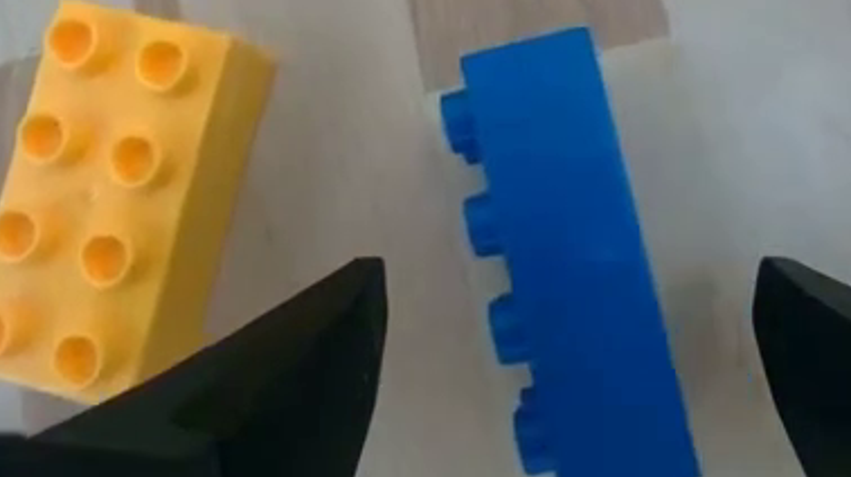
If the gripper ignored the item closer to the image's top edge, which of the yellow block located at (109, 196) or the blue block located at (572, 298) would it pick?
the blue block
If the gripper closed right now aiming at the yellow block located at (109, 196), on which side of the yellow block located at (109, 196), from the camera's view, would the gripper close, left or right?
right
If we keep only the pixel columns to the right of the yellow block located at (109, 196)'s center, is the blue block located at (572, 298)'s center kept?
yes
